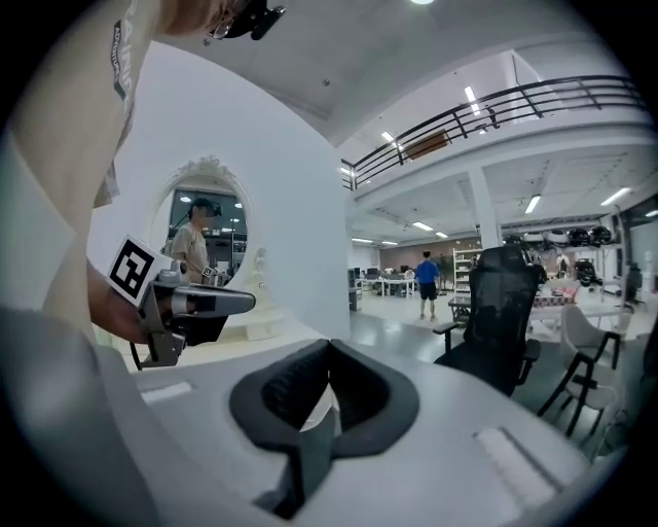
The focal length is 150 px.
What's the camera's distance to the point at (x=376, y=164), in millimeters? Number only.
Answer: 3136
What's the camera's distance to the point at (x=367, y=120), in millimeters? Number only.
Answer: 3068
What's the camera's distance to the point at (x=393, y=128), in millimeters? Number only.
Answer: 3399
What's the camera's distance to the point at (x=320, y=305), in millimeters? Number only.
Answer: 984
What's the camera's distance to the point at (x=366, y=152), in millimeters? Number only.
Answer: 4365
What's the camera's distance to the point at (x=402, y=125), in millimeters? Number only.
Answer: 3220
